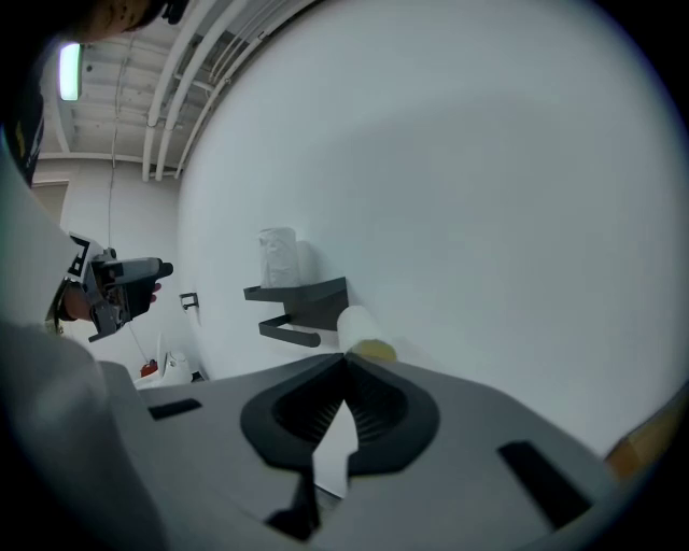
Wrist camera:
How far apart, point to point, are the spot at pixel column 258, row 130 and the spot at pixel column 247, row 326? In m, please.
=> 0.627 m
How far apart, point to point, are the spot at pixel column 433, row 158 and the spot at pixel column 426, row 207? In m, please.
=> 0.072 m
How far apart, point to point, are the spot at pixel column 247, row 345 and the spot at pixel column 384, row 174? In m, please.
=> 0.628 m
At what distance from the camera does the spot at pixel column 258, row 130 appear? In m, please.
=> 0.376 m
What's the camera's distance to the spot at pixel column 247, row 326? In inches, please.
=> 18.2 in
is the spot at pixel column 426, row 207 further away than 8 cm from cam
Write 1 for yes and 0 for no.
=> 1
